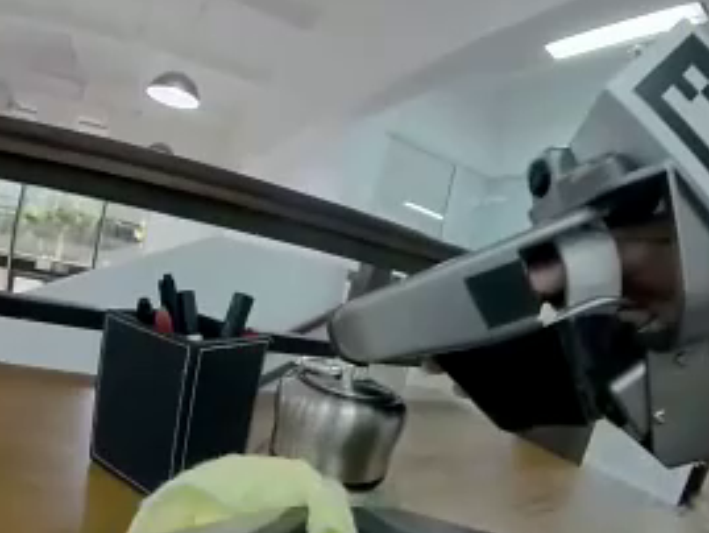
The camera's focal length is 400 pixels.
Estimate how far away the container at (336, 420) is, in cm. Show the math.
Real size ≈ 4.9 cm
Edges: (278, 393), (393, 446)
Size in the image = √((393 - 278)² + (446 - 393)²) = 127 px
Distance = focal length × real size / size in the image = 400 × 4.9 / 127 = 15.4 cm
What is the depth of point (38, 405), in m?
0.325
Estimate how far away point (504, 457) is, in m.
0.495
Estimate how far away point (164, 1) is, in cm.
336.0
